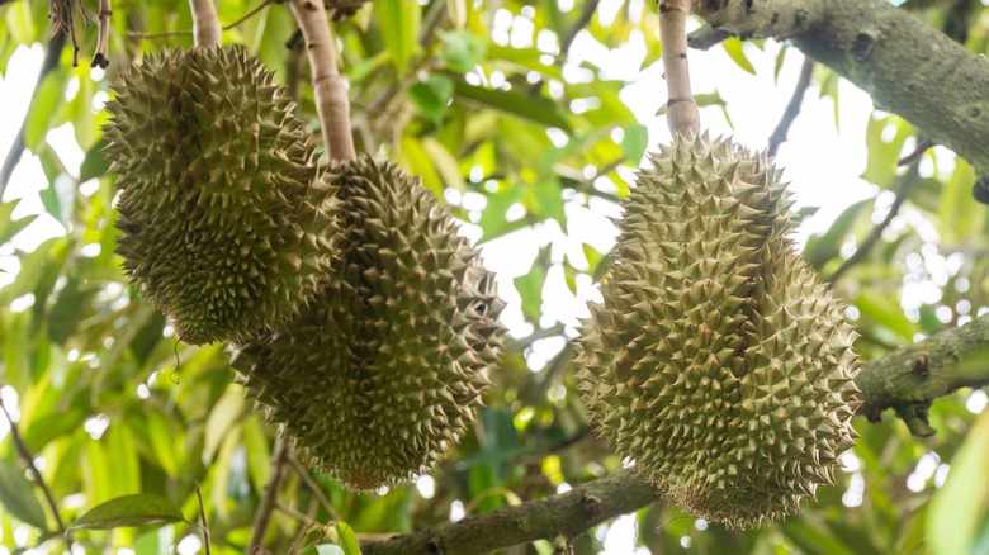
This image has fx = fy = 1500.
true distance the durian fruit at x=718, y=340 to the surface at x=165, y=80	17.6 inches
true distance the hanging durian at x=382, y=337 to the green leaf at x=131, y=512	9.4 inches
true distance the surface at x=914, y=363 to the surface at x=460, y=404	13.8 inches
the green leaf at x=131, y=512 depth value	45.9 inches
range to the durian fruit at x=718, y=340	39.6 inches
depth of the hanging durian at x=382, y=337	45.4 inches
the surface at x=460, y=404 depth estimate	46.6 inches
